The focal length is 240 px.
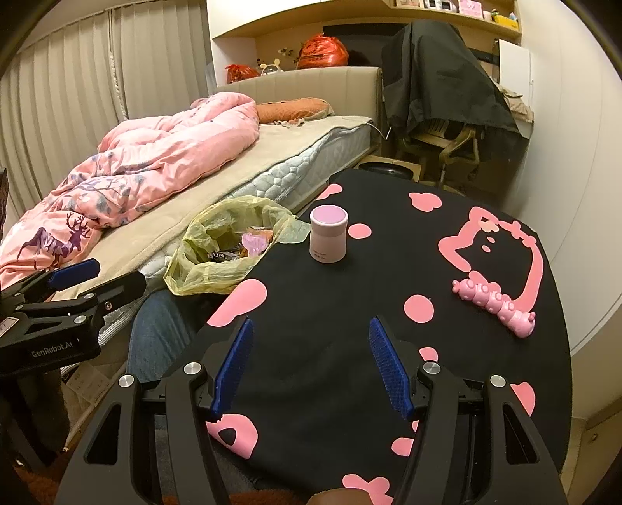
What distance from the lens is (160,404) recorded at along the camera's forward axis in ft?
0.20

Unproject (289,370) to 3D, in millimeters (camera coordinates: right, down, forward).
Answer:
(-23, 114, 231)

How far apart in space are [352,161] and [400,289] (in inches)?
36.95

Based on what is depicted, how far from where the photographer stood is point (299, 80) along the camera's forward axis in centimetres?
126.2

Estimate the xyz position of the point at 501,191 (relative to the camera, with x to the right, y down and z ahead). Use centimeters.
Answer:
(135.8, -49.2, 126.3)

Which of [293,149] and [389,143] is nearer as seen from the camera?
[293,149]

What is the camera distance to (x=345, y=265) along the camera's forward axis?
337 mm

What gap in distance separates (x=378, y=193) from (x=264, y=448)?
1.588 ft

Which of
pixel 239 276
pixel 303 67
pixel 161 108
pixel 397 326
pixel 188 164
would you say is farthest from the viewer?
pixel 161 108

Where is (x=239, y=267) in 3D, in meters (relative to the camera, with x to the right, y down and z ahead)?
(-0.107, 0.011, 0.350)

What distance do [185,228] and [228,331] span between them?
0.29 meters

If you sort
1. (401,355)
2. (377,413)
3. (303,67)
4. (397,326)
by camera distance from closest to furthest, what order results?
(401,355) → (377,413) → (397,326) → (303,67)

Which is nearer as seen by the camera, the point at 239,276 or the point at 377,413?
the point at 377,413

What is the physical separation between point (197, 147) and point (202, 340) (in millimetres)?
563

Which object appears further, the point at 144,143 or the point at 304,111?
the point at 304,111

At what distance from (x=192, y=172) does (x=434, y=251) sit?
0.61 meters

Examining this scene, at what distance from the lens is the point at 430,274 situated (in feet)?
1.05

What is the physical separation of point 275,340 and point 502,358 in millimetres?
289

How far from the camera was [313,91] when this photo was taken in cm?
126.4

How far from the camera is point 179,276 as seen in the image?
15.78 inches

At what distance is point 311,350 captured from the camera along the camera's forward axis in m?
0.25

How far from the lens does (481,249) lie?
1.177 ft

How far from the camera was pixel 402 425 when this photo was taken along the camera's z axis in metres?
0.18
